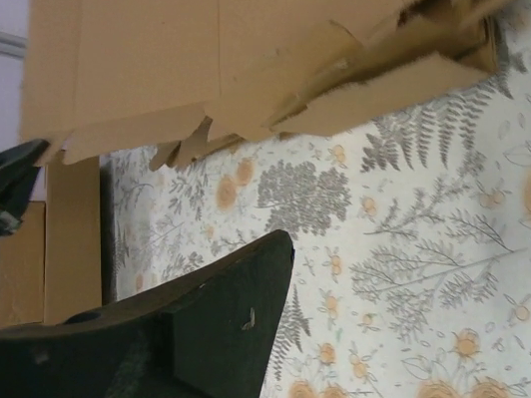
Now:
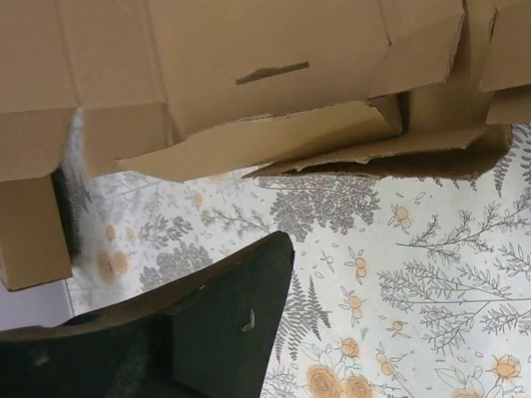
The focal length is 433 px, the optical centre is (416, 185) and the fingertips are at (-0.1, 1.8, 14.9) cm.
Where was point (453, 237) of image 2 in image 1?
[410, 216]
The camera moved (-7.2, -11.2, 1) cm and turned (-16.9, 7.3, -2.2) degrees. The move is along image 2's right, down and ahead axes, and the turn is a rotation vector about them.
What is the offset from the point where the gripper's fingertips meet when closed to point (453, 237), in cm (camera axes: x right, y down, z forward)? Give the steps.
Match in image 1: (410, 216)
Lens distortion: small
Corrected for the turn = (410, 216) rotated by (16.9, -7.3, 2.2) degrees = (355, 85)
Parallax in y = 85 − 237 = -152 px
Pixels from centre = 85 − 185 = -100 px
Depth = (focal length × move down − pixels from centre × move ahead) / parallax = (433 × (-11.2) − (-100) × 1) / (-152) = (-4849.6 − (-100)) / (-152) = -4749.6 / (-152) = 31.2 cm
Right of the camera = (x − centre x) × depth / focal length = (453 − 416) × 31.2 / 433 = 2.7 cm
Down from the camera = (y − centre y) × depth / focal length = (237 − 185) × 31.2 / 433 = 3.7 cm
From the fingertips = (right, down, depth) − fingertips = (2.7, 3.7, 31.2) − (-0.1, 1.8, 14.9) = (2.8, 1.9, 16.3) cm
Between the fingers? no
